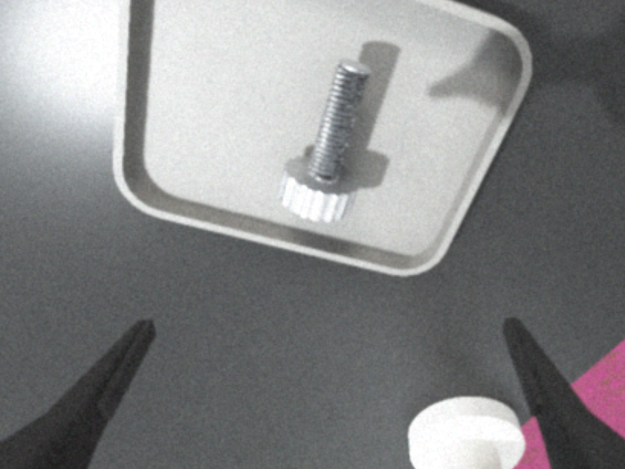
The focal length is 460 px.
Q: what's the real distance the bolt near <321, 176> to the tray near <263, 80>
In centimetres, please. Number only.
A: 5.4
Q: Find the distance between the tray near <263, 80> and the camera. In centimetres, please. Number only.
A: 22.2
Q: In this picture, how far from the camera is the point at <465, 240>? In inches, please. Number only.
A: 10.5
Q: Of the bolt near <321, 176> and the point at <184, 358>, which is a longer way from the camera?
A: point at <184, 358>
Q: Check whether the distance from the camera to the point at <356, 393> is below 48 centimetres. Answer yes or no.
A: Yes.
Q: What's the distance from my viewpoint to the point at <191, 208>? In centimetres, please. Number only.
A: 26.4
